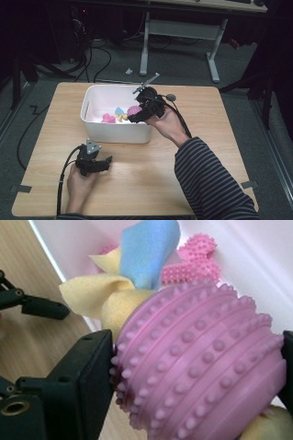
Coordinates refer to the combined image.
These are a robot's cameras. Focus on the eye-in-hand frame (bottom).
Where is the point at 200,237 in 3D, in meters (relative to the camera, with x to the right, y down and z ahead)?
(0.053, -0.091, 0.287)

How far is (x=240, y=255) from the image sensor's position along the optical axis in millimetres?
299

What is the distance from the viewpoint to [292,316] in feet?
0.884

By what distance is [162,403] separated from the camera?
0.081 m

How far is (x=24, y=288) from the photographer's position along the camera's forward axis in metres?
0.326

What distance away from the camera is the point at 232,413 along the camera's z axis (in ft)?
0.252

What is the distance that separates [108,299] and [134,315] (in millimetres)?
34

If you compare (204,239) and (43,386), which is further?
(204,239)

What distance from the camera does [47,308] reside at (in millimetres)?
285

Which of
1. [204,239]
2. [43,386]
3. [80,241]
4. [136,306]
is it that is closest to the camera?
[43,386]

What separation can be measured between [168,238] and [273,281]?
0.618ft

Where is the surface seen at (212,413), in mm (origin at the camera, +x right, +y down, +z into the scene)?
(18, 23, 78)

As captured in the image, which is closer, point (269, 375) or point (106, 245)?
point (269, 375)

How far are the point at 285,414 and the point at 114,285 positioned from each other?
0.261 ft

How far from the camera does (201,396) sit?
7.7 centimetres

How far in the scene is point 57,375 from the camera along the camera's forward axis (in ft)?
0.243

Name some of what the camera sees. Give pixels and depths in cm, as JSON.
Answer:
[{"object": "spiky pink toy", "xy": [193, 263], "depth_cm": 27.8}, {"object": "nubby pink ball toy", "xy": [197, 373], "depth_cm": 7.8}]

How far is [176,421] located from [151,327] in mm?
28
